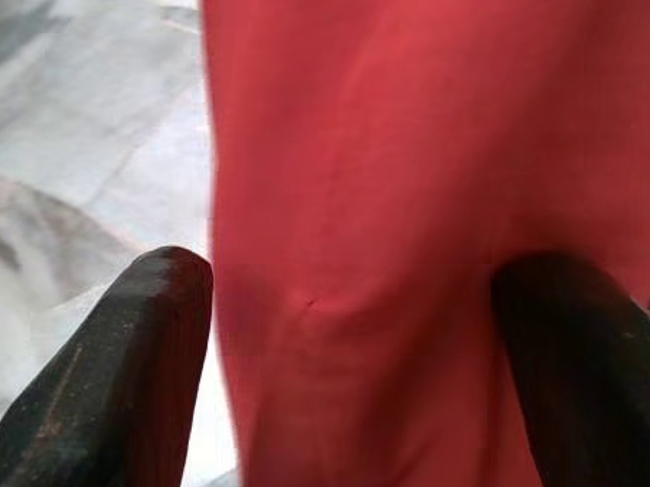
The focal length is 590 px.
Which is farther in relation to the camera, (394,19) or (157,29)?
(157,29)

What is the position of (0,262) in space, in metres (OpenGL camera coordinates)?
(-0.434, -0.026, -0.773)

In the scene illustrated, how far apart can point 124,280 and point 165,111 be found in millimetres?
768

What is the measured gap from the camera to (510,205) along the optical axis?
0.273 ft

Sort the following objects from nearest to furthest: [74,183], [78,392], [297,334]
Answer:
1. [78,392]
2. [297,334]
3. [74,183]

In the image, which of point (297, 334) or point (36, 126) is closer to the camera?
point (297, 334)

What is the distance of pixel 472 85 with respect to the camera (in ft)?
0.220

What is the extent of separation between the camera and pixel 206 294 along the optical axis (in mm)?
87

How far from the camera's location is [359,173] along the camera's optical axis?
73 millimetres

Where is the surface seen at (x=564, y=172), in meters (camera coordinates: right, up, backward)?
(0.035, 0.010, -0.086)

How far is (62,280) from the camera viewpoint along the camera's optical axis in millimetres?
757

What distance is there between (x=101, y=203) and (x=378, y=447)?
29.72 inches

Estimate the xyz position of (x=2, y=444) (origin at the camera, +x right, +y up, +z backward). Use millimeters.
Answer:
(-32, -20, -57)

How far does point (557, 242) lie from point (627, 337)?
0.024 meters

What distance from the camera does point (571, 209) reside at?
0.293 ft

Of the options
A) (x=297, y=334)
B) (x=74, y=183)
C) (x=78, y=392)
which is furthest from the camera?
(x=74, y=183)

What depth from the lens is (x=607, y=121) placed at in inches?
3.34

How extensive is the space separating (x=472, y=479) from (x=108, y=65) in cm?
85.3

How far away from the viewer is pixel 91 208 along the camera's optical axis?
2.548 feet

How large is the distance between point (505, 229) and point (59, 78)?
0.881m

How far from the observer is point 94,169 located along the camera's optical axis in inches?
31.11

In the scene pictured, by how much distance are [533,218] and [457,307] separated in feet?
0.057

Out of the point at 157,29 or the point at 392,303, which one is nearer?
the point at 392,303
